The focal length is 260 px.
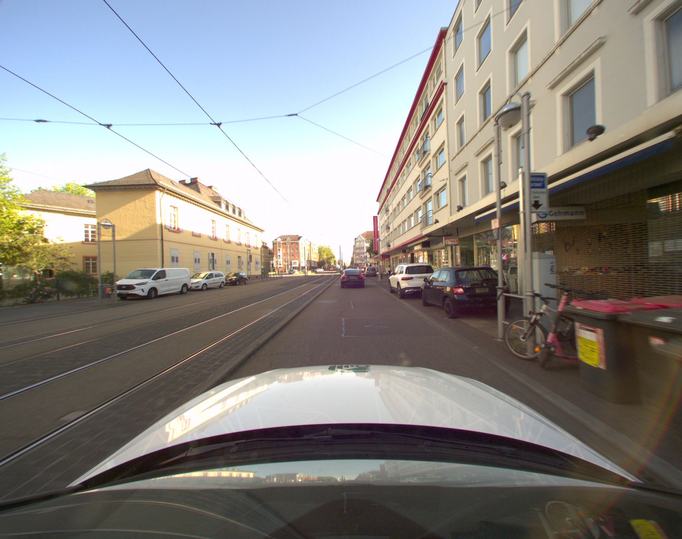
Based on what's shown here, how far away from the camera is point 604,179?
5.71 metres

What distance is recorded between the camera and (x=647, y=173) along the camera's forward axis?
4886mm

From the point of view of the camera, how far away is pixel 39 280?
824 inches

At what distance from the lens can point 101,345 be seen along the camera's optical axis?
202 inches

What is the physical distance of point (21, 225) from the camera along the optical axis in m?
22.2

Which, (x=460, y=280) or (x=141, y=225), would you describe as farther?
(x=141, y=225)

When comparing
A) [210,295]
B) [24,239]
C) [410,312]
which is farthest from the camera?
[24,239]

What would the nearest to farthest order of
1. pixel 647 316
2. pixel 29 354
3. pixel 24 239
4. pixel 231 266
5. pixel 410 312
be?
pixel 647 316, pixel 29 354, pixel 410 312, pixel 24 239, pixel 231 266

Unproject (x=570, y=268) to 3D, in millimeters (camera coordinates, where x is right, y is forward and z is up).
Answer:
(7899, 8991, -16)

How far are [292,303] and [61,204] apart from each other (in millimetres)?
38098

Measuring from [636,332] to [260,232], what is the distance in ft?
161

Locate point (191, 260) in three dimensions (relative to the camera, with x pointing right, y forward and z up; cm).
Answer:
(-1613, 2672, 79)

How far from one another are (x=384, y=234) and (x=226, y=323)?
42796 millimetres

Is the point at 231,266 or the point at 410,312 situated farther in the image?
the point at 231,266

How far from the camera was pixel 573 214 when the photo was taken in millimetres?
6658

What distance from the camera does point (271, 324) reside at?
21.8 feet

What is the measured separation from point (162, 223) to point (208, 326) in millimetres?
21239

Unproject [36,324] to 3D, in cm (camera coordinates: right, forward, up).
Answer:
(-1063, 876, -191)

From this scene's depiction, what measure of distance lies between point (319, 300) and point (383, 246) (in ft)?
126

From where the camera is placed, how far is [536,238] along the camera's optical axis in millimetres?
8864

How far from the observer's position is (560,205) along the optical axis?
22.6 feet

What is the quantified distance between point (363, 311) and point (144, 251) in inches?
886

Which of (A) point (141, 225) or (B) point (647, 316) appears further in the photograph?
(A) point (141, 225)
